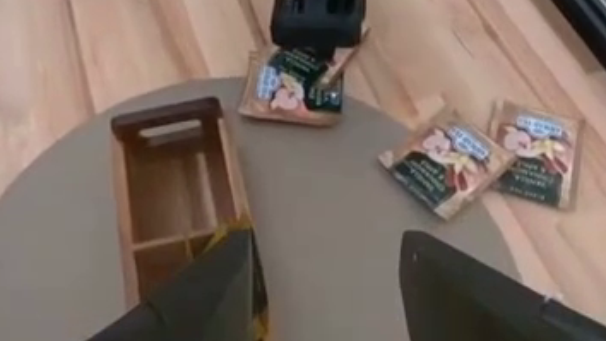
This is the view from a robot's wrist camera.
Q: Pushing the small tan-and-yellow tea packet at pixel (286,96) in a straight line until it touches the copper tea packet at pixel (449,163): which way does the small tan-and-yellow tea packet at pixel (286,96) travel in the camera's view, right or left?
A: right
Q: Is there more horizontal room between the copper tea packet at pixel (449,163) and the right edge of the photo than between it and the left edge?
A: no
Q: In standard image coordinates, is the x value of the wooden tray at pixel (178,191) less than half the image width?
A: yes
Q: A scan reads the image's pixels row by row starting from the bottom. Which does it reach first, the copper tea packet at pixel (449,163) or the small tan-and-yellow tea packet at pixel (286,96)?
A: the copper tea packet
